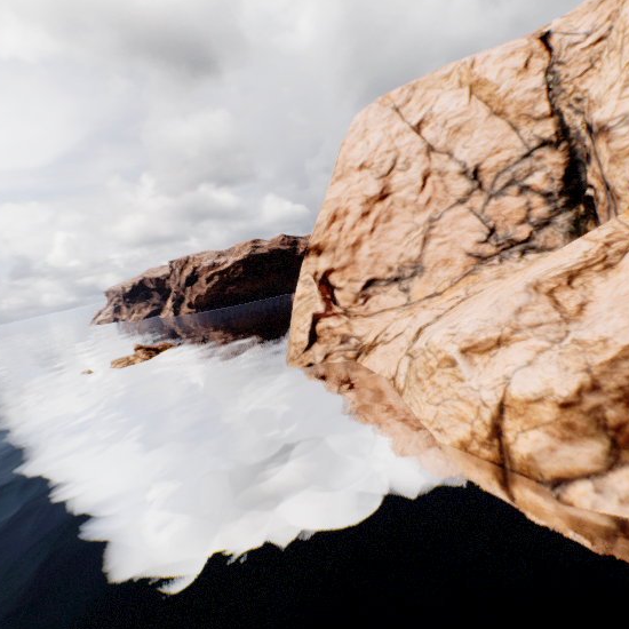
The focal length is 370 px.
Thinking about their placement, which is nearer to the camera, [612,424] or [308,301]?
[612,424]

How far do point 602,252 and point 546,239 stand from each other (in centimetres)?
1454

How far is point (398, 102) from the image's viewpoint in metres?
44.7

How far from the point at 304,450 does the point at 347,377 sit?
10221mm

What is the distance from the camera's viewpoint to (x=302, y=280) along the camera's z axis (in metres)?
44.0

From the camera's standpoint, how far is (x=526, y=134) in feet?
111

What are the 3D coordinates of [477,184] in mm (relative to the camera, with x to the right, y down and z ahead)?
(16154, -12985, 37091)

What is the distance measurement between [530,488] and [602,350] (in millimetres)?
6086

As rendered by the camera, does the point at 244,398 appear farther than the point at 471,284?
No

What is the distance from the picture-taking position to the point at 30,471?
80.6 ft

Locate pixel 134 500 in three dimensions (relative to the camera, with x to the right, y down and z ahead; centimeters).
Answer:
(-954, 979, 1910)

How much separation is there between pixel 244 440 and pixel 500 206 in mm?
31147

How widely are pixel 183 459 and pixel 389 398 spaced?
13725 millimetres

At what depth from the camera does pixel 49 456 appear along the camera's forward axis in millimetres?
26393

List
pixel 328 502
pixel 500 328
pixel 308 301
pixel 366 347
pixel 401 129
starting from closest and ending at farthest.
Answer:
pixel 328 502 → pixel 500 328 → pixel 366 347 → pixel 308 301 → pixel 401 129

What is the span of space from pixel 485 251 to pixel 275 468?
27.6 meters

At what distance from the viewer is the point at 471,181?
3746cm

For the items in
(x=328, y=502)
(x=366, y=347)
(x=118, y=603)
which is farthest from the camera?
(x=366, y=347)

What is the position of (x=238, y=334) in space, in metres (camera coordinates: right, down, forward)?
(-12.00, 3.09, 56.72)

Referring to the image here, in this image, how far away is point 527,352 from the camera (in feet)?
56.0

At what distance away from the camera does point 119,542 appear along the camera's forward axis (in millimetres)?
16217

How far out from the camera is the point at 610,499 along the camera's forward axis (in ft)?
44.4

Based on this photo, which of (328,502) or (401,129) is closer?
(328,502)
